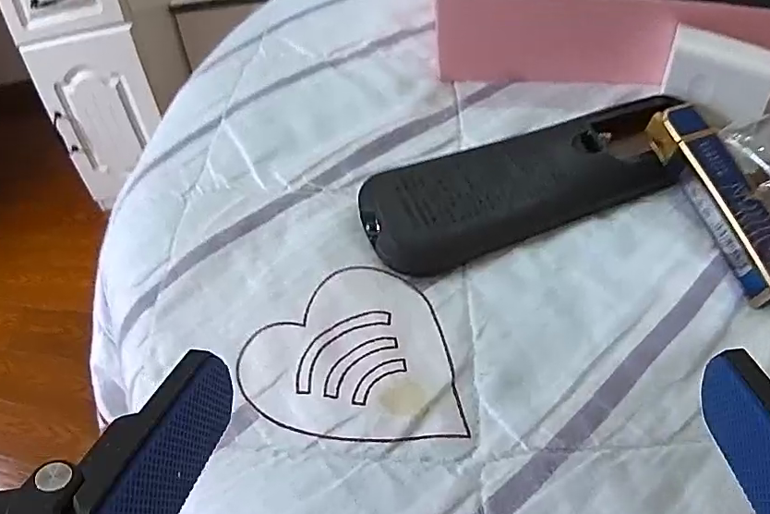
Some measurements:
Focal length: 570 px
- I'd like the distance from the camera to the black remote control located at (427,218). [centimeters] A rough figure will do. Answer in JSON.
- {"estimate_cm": 19}
